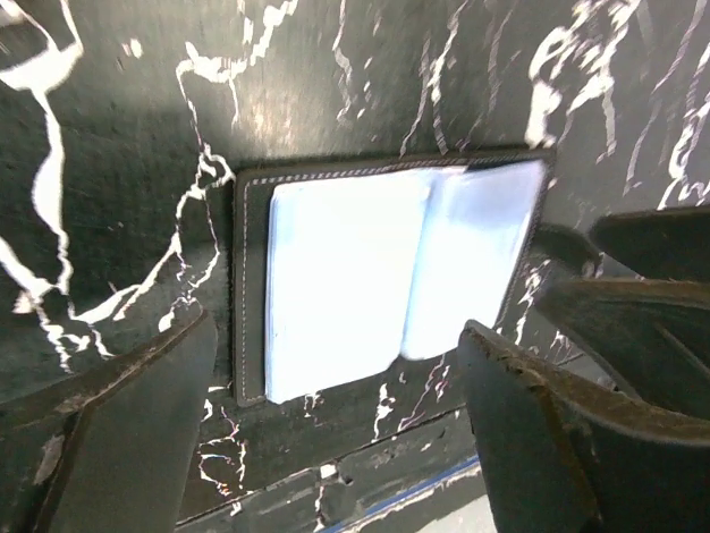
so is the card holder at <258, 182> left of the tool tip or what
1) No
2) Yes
2
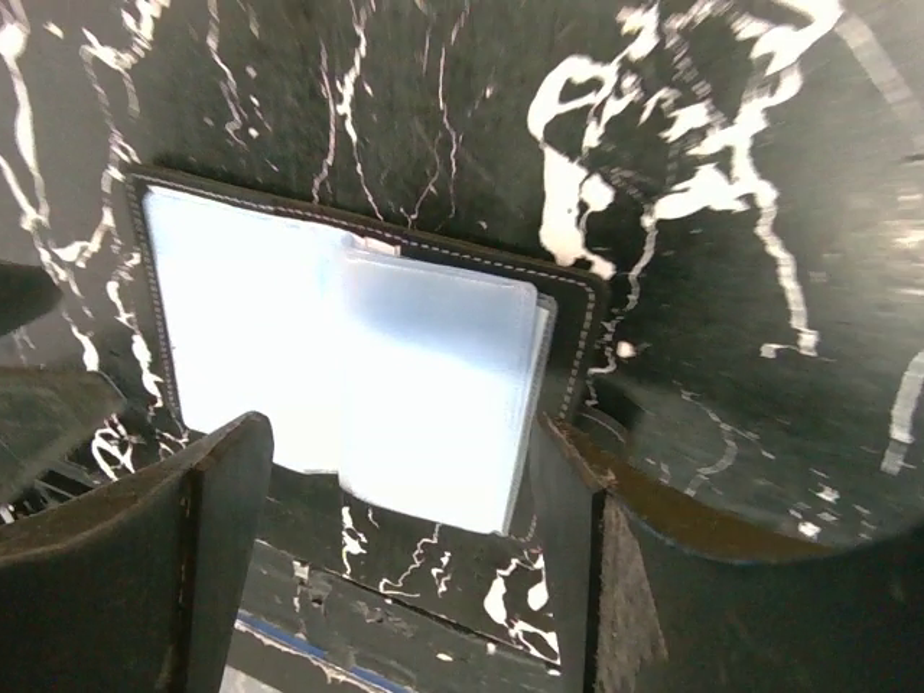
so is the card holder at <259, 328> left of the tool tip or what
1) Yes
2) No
1
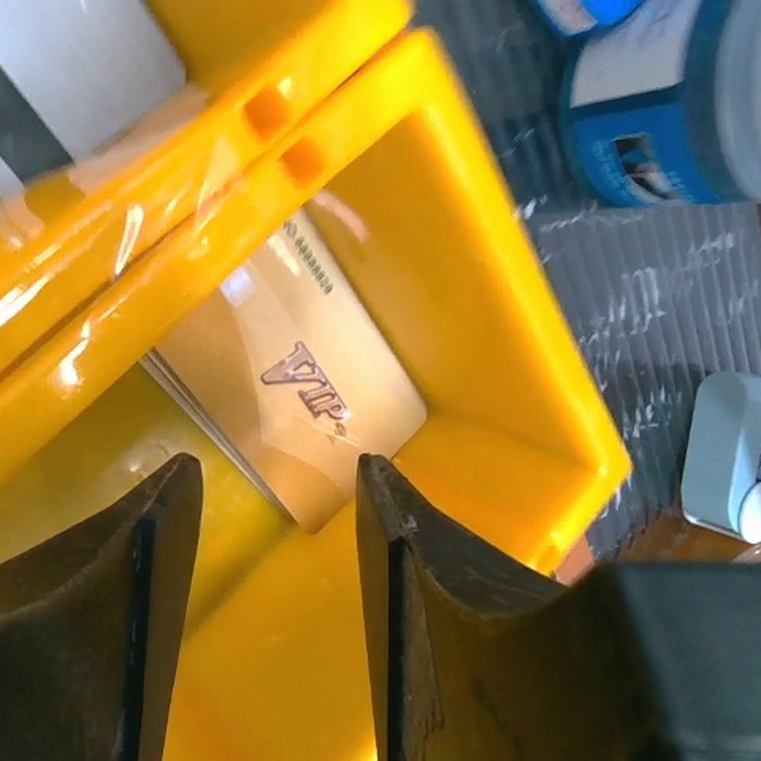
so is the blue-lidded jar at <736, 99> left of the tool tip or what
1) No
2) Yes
1
